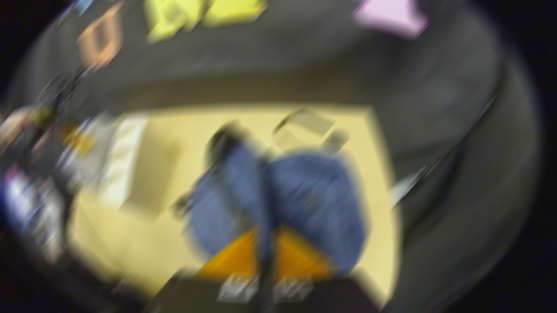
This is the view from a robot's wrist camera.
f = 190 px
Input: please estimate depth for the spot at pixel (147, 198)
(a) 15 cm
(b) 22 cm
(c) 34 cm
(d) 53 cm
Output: c
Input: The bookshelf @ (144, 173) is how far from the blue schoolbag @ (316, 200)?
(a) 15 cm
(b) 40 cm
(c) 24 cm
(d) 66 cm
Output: b
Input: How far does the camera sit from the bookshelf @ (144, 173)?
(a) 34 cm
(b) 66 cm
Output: a
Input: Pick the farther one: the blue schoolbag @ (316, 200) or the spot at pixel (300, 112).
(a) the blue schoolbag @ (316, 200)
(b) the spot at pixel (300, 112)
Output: b
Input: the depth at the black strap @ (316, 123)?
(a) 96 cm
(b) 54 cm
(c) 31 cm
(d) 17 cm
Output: b
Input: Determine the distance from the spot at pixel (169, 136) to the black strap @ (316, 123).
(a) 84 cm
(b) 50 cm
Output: b
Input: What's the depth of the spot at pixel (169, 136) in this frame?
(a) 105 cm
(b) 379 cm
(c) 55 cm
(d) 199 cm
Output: c
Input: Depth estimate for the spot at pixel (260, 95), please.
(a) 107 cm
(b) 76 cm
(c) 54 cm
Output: c
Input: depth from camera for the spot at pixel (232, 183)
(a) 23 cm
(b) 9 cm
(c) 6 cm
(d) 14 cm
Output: d
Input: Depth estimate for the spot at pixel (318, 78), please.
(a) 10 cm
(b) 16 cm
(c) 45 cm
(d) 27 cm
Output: c
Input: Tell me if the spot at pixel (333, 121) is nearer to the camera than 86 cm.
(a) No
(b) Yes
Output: b
